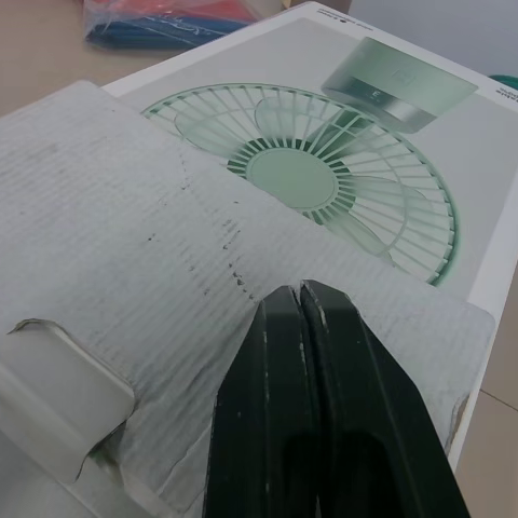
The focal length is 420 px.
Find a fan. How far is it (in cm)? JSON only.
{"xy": [318, 153], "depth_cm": 14.6}
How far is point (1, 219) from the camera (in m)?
0.105
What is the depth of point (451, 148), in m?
0.163
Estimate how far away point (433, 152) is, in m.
0.159
